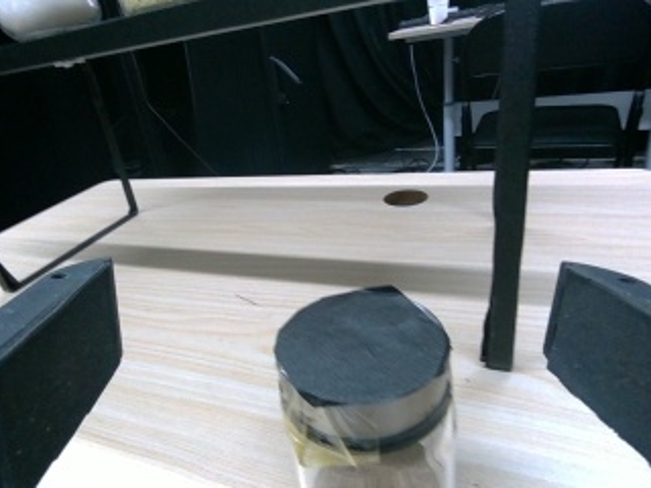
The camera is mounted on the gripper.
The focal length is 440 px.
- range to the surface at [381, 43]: 2.2 m
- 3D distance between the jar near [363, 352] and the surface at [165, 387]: 0.2 m
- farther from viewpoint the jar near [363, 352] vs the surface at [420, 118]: The surface at [420, 118]
